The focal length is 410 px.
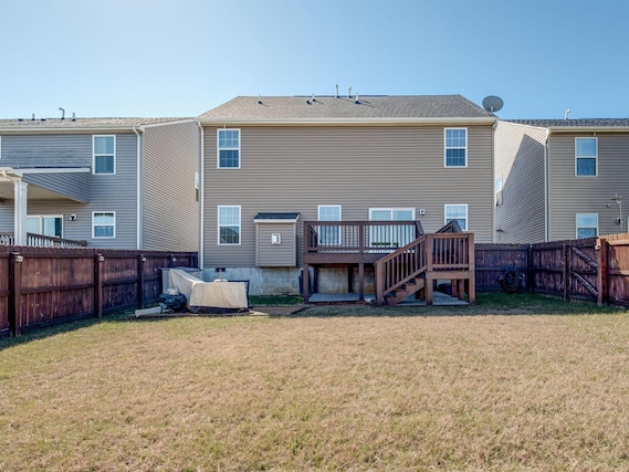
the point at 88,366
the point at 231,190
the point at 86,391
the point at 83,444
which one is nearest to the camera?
the point at 83,444

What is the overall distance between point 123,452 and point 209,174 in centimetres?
1170

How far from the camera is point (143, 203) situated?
13905 mm

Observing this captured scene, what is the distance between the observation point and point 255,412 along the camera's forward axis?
3.17 m

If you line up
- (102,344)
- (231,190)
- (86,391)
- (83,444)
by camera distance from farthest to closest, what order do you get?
(231,190) → (102,344) → (86,391) → (83,444)

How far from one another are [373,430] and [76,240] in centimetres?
1390

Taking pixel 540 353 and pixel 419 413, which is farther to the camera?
pixel 540 353

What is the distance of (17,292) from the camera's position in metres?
6.69

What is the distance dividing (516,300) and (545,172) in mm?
6066

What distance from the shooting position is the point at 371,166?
13.4 meters

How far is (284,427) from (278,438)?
0.50 feet

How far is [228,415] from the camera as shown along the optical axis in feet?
10.3

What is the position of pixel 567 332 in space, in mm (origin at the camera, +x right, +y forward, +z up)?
(3782, 5916, -1435)

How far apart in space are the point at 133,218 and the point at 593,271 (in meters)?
13.4

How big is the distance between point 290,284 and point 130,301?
4685mm

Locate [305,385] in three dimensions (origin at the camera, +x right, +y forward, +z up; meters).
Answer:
(-0.08, 3.76, -1.38)

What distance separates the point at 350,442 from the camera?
8.82 feet

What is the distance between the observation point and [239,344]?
562 centimetres

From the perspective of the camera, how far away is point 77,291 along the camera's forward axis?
8305 millimetres

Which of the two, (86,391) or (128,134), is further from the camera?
(128,134)

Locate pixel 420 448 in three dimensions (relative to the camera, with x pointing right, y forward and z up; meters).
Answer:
(0.69, 2.61, -1.38)

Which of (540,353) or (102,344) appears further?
(102,344)

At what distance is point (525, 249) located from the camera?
12525 millimetres
